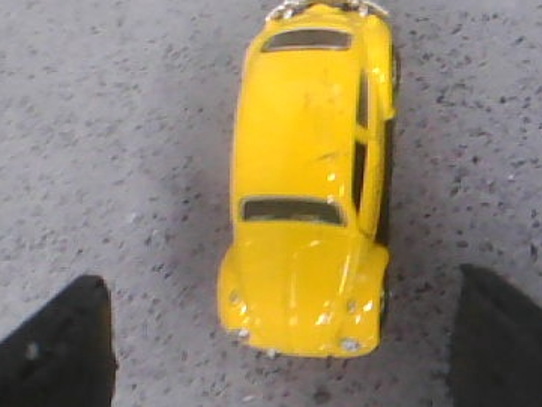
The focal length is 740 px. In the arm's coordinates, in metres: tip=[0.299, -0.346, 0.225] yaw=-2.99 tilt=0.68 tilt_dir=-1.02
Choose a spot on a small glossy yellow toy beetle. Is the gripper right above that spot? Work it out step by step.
Small glossy yellow toy beetle: pixel (307, 259)
Going straight down, the gripper lands at: (364, 358)
Offset right in the picture ≈ -0.013 m
Offset up in the picture ≈ 0.025 m
Picture right, in the arm's axes = (cos(yaw), sin(yaw)) = (cos(-2.99), sin(-2.99)) = (-0.989, -0.151)
Picture up, in the arm's axes = (-sin(yaw), cos(yaw)) = (0.151, -0.989)
Move = offset right * picture right + offset up * picture up = -0.013 * (-0.989, -0.151) + 0.025 * (0.151, -0.989) = (0.017, -0.023) m
Target = tip + move = (0.299, -0.346) + (0.017, -0.023) = (0.316, -0.369) m
Length of the move = sqrt(0.017^2 + (-0.023)^2) = 0.029 m
Lined up (within 0.02 m)? 0.029 >= 0.02, so no
